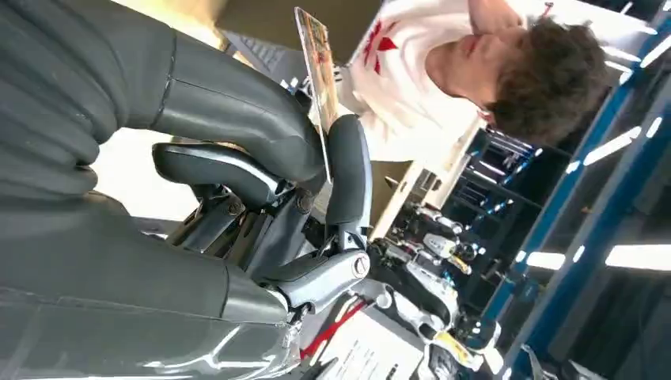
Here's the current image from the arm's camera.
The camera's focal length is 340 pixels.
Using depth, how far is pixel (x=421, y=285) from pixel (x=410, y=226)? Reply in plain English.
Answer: The 3D distance between pixel (x=421, y=285) and pixel (x=410, y=226) comes to 250.9 cm.
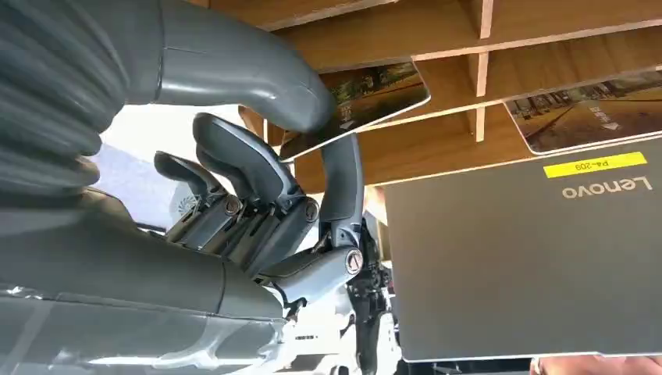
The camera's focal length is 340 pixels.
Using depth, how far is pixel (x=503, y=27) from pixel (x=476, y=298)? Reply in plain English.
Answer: The 3D distance between pixel (x=503, y=27) and pixel (x=476, y=298) comes to 20.5 cm.
